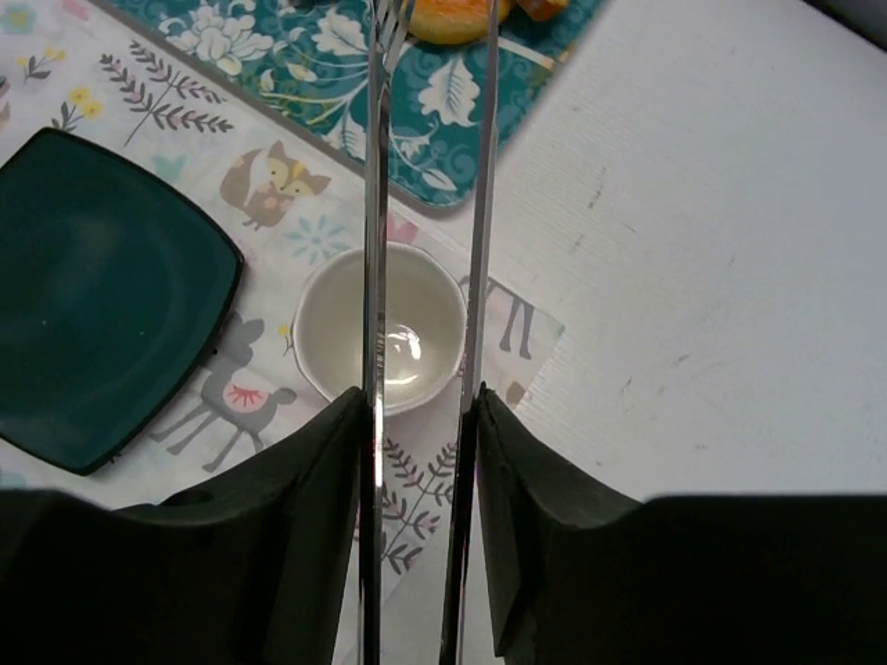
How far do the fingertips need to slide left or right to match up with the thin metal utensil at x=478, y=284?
Right: 0.028 meters.

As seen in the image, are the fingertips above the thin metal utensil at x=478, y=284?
Nope.

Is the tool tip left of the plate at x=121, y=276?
Nope.

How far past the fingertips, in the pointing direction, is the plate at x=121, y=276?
Roughly 0.169 meters.

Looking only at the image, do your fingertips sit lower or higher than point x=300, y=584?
Higher.

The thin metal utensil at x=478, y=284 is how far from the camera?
Roughly 0.365 meters.

